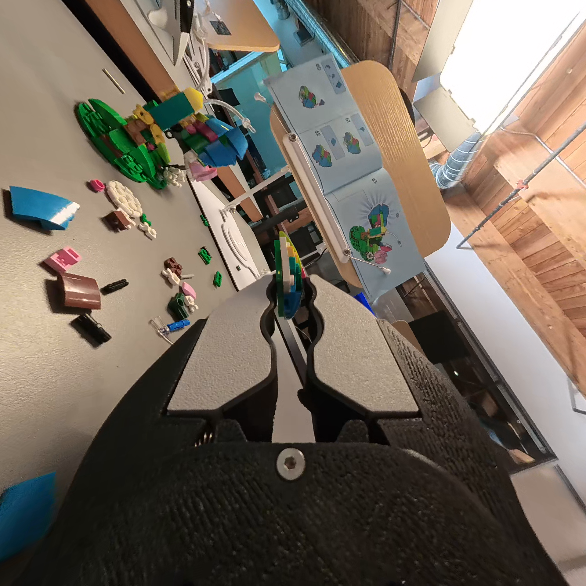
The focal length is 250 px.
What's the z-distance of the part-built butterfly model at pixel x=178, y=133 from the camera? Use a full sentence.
The camera is separated from the part-built butterfly model at pixel x=178, y=133 by 0.22 meters.
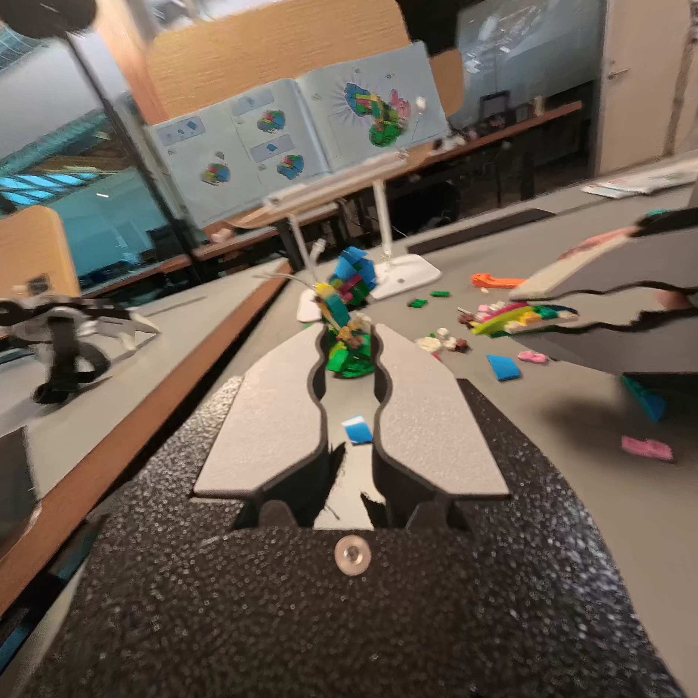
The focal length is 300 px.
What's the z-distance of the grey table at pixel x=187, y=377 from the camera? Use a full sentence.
The camera is separated from the grey table at pixel x=187, y=377 by 0.33 meters.
